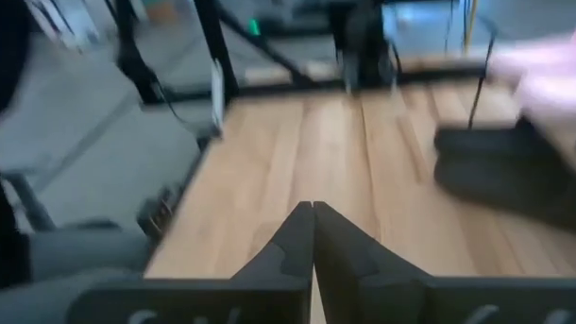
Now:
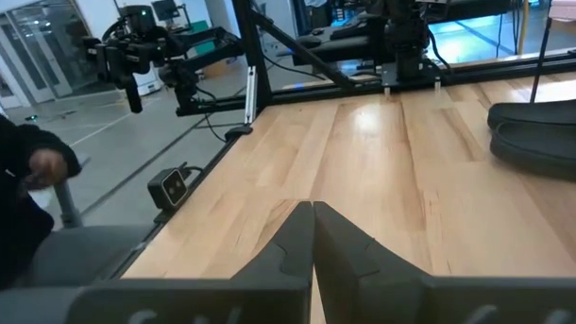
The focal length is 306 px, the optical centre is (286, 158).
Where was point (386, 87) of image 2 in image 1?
[348, 87]
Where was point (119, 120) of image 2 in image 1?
[57, 73]
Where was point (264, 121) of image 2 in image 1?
[233, 123]
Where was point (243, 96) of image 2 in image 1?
[206, 87]
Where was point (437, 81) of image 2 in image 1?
[394, 83]
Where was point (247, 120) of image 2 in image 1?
[216, 121]
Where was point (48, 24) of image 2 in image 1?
out of view
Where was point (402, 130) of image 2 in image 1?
[363, 143]
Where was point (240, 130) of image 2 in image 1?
[210, 135]
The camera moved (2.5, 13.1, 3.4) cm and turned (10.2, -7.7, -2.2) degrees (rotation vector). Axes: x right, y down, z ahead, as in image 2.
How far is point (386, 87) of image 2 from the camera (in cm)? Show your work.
In image 1: (348, 87)
Lens distortion: small
Without the rotation = (348, 87) rotated by (-10.2, 7.7, 2.2) degrees = (392, 144)
Shift in y = 144 − 87 = 57 px
Pixels from centre = 144 − 158 = -14 px
Depth = (focal length × move down − pixels from centre × move ahead) ÷ shift = (306 × 13.1 − (-14) × 3.4) ÷ 57 = (4008.6 − (-47.6)) ÷ 57 = 4056.2 ÷ 57 = 71.2 cm
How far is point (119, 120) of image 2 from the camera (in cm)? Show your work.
In image 1: (57, 73)
Lens distortion: small
Without the rotation = (57, 73) rotated by (-10.2, 7.7, 2.2) degrees = (124, 127)
Shift in y = 127 − 120 = 7 px, too small to triangulate
Depth ≈ 417.8 cm
